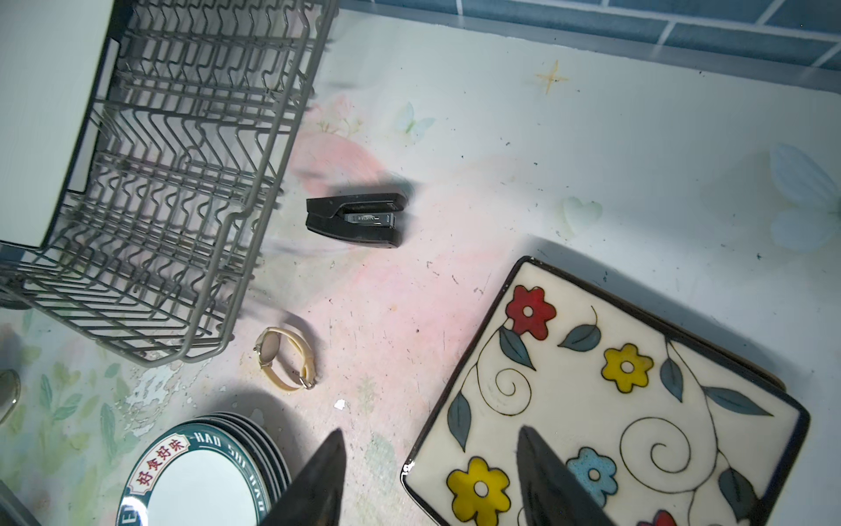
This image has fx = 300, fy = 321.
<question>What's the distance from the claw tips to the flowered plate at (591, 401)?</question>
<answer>190mm.</answer>
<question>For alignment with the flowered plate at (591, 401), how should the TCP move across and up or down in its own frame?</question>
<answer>Right by 128mm, down by 97mm.</answer>
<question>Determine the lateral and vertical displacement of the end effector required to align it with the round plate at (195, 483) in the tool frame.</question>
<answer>Left by 230mm, down by 219mm.</answer>
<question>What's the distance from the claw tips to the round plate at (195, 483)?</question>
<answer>337mm.</answer>
